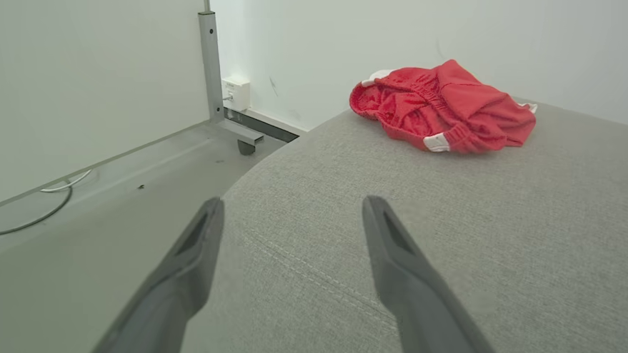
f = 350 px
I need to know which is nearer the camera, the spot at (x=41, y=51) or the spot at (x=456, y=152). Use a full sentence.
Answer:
The spot at (x=41, y=51) and the spot at (x=456, y=152) differ in depth, and the closer of them is the spot at (x=456, y=152).
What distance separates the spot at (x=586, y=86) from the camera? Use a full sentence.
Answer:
Along the camera's viewing axis, the spot at (x=586, y=86) is 0.634 meters out.
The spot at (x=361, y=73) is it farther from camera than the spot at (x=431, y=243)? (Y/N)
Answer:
Y
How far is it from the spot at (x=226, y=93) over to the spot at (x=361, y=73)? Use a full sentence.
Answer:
The real-world distance between the spot at (x=226, y=93) and the spot at (x=361, y=73) is approximately 0.433 meters.
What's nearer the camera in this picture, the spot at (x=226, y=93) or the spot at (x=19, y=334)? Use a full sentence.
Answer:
Between the spot at (x=226, y=93) and the spot at (x=19, y=334), the one more in the foreground is the spot at (x=19, y=334).
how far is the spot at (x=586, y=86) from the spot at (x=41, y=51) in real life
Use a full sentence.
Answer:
distance from the spot at (x=41, y=51) to the spot at (x=586, y=86) is roughly 0.993 meters
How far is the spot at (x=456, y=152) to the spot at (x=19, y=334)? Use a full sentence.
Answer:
The segment joining the spot at (x=456, y=152) and the spot at (x=19, y=334) has a length of 0.642 meters.
